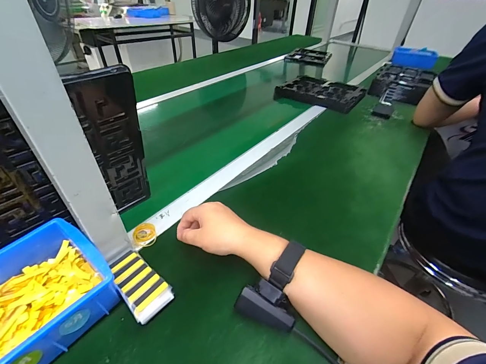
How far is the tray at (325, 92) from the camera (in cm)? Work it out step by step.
Opposite edges: (277, 86), (358, 103)
True size ≈ 30.0 cm
Apparent size = √((358 - 277)² + (103 - 86)²) = 83 px
Focal length ≈ 240 px
Depth = focal length × true size / apparent size = 240 × 30.0 / 83 = 86.7 cm
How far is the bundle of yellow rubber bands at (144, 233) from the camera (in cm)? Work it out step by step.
Opposite edges: (144, 222), (144, 247)
True size ≈ 3.9 cm
Apparent size = 247 - 222 = 25 px
Depth = focal length × true size / apparent size = 240 × 3.9 / 25 = 37.4 cm
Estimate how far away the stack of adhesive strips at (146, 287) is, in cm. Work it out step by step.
Opposite edges: (119, 258), (159, 311)
True size ≈ 8.7 cm
Apparent size = √((159 - 119)² + (311 - 258)²) = 66 px
Depth = focal length × true size / apparent size = 240 × 8.7 / 66 = 31.6 cm
